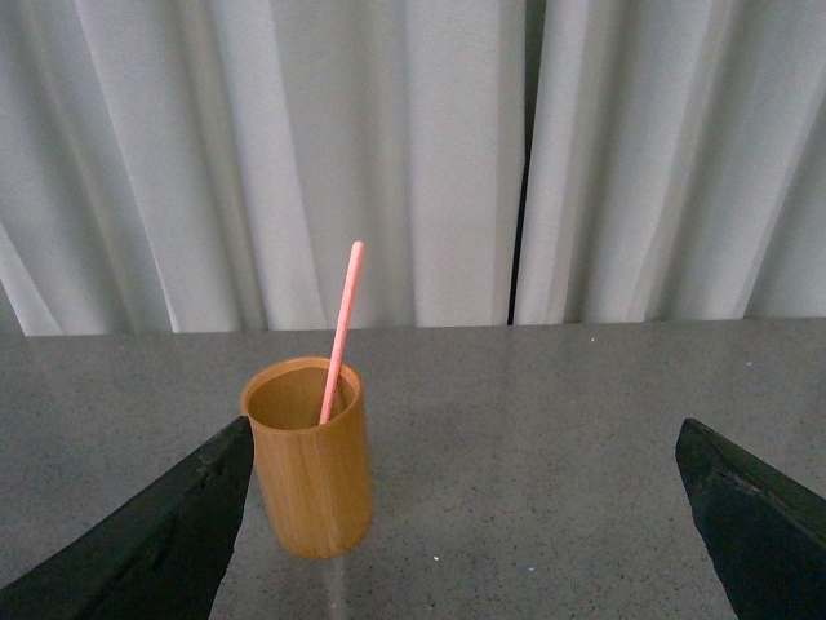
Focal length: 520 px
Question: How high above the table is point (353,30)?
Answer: It's 13.2 inches up.

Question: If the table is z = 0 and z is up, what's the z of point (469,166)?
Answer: It's 8.1 inches up.

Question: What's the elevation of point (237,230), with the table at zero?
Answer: It's 4.8 inches up.

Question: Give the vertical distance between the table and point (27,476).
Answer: Its height is 0.0 inches.

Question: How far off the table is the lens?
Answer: It's 13.5 inches up.

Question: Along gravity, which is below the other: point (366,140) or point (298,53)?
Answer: It's point (366,140).

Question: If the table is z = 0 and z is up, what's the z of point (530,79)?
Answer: Its height is 11.4 inches.

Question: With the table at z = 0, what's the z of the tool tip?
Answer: I'd estimate 10.7 inches.

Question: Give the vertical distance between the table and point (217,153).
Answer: It's 8.5 inches up.

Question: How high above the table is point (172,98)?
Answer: Its height is 11.0 inches.

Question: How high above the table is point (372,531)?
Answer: Its height is 0.0 inches.

